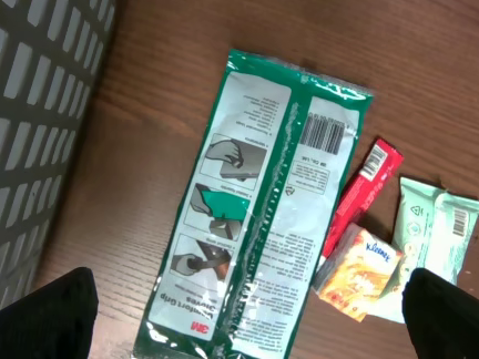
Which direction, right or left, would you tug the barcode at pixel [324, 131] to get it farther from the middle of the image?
right
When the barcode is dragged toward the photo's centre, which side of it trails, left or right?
right
